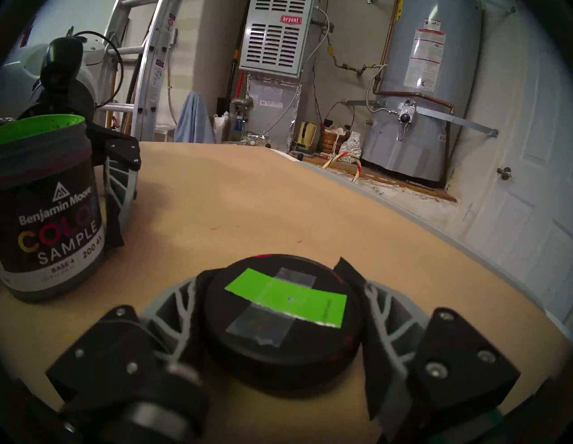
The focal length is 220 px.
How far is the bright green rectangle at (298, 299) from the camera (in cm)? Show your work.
True size ≈ 5.0 cm
Endpoints: (232, 281), (343, 312)
Size in the image = √((343 - 232)² + (312 - 281)²) = 115 px
Depth = focal length · true size / size in the image = 220 · 5.0 / 115 = 9.6 cm
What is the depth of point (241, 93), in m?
1.567
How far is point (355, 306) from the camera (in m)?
0.088
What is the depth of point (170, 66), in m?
1.209
